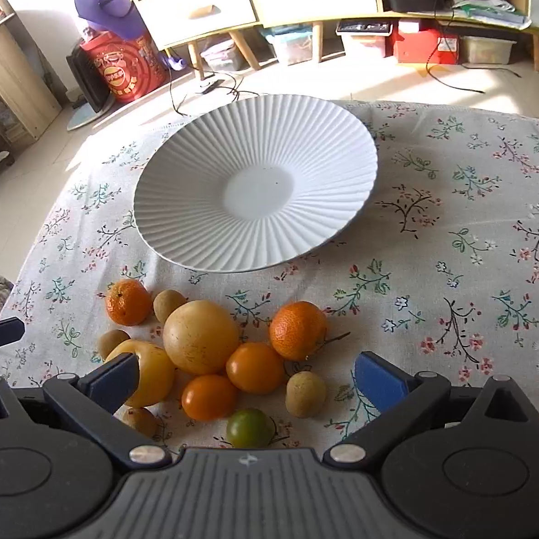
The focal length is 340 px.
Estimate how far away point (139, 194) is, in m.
0.28
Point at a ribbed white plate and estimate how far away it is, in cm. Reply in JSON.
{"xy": [261, 179], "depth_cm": 30.1}
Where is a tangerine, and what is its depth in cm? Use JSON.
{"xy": [129, 303], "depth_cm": 24.7}
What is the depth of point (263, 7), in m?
0.81
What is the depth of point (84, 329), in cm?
27.2
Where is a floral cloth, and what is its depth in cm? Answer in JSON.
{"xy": [476, 257], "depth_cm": 20.8}
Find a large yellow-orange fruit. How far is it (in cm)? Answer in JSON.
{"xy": [200, 332], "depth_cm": 20.3}
